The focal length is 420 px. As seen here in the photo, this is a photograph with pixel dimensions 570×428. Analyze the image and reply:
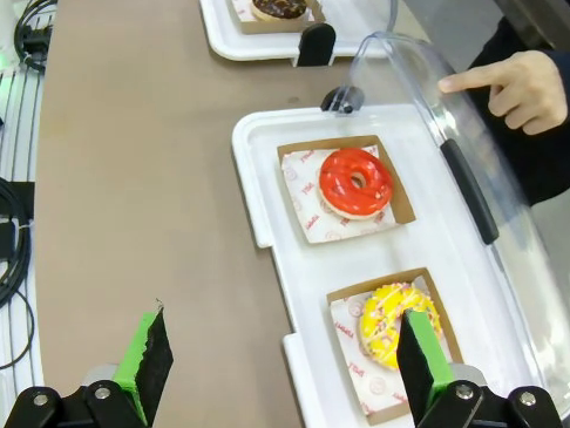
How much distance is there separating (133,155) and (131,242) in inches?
4.59

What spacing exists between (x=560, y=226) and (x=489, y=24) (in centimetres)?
153.4

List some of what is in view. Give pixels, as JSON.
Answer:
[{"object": "rolled-back clear lid", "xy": [450, 136]}, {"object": "yellow donut", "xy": [399, 324]}]

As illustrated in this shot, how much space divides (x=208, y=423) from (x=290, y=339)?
0.119 metres

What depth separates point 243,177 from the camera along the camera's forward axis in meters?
0.484

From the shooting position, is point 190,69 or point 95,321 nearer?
point 95,321

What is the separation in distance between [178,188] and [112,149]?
0.104 meters

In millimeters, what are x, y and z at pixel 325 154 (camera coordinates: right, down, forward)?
(52, -76, 534)

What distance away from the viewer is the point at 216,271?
454 mm

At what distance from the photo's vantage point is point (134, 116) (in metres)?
0.526

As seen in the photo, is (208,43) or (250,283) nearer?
(250,283)

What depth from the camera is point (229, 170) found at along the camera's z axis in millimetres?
515

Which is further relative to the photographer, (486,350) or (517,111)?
(486,350)

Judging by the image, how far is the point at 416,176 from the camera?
22.01 inches

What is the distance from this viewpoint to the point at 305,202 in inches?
19.93

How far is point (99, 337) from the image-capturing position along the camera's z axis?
1.303 ft

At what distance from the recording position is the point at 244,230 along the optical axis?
18.98 inches

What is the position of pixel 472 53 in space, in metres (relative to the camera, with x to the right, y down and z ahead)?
(1.134, -0.961, 2.266)
